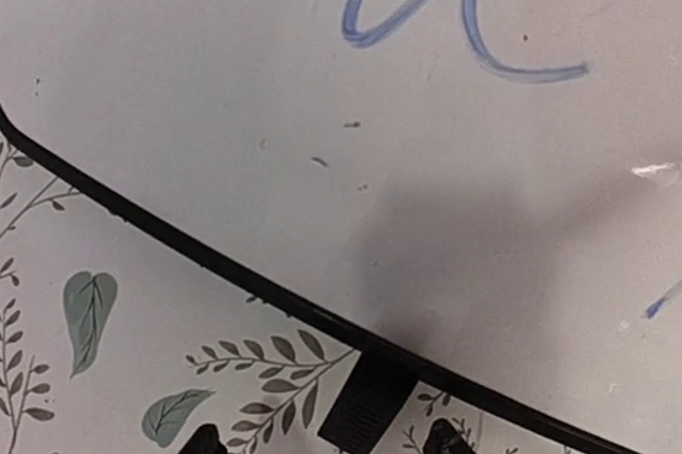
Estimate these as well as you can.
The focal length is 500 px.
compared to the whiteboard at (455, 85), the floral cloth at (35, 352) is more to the left in this shot.
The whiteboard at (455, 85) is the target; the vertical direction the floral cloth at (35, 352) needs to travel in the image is up.
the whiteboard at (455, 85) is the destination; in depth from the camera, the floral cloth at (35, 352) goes closer
